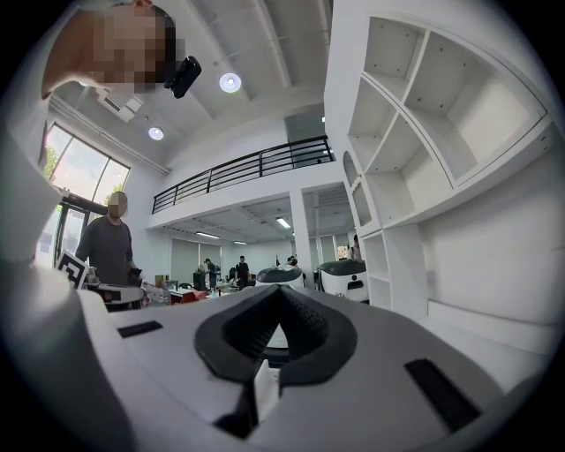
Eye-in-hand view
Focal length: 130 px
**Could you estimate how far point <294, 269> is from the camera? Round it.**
142 centimeters.

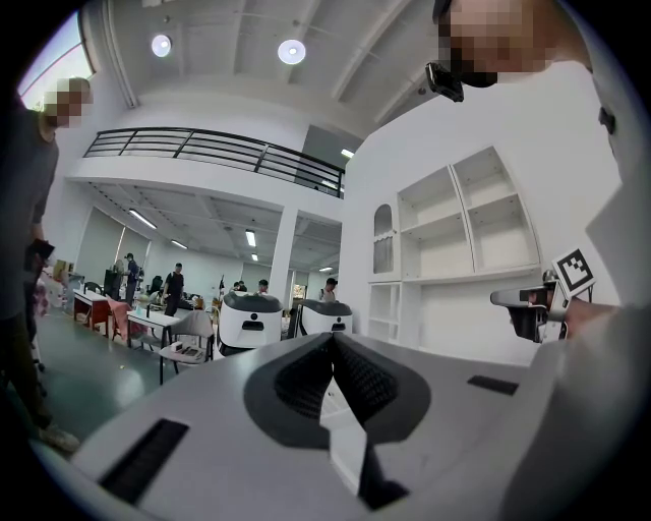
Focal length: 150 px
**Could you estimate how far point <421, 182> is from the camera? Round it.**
85 centimeters.

